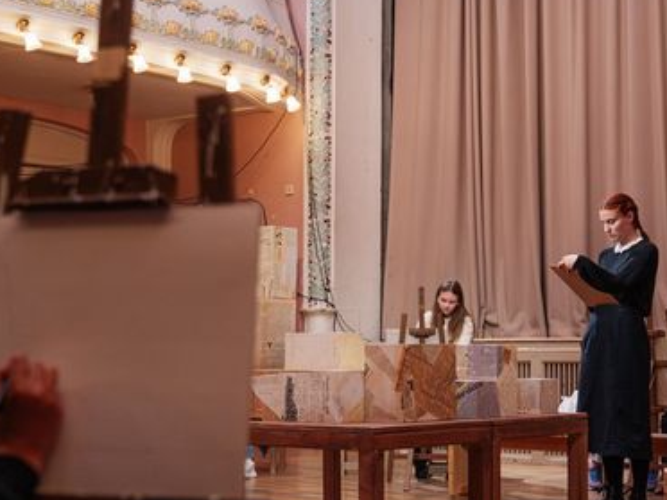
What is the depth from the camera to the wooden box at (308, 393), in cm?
375.6
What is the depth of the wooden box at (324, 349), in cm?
392.2
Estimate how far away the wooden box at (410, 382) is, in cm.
384.0
